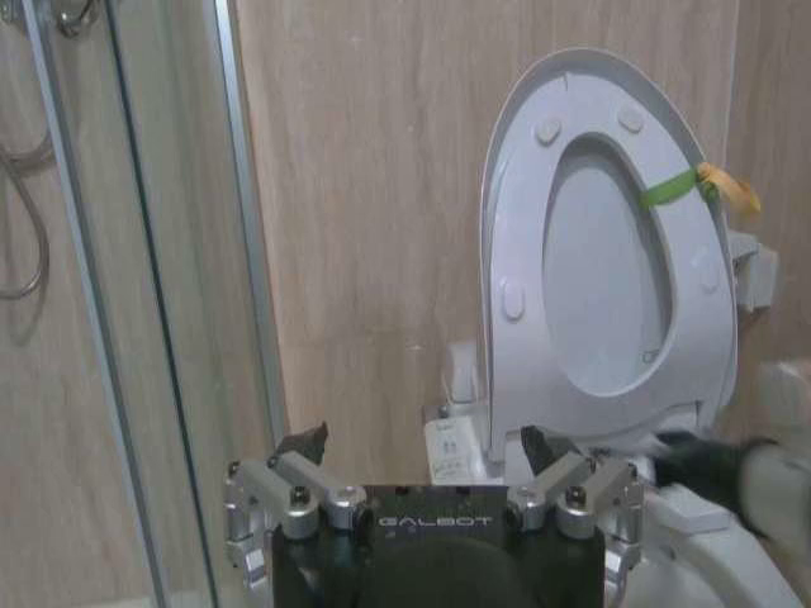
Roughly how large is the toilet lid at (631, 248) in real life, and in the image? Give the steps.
Actual size ≈ 37.2 cm
Endpoints: (481, 257), (725, 243)
Size in pixels = sqrt((725 - 481)^2 + (257 - 243)^2) = 244 px
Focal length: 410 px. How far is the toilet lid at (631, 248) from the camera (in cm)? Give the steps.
Distance = focal length * actual size / size in pixels = 410 * 37.2 / 244 = 62.5 cm
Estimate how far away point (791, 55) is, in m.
0.795
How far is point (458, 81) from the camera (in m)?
0.880
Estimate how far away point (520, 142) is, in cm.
63.3
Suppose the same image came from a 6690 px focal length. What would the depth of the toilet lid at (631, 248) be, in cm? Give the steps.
Distance = focal length * actual size / size in pixels = 6690 * 37.2 / 244 = 1020.0 cm
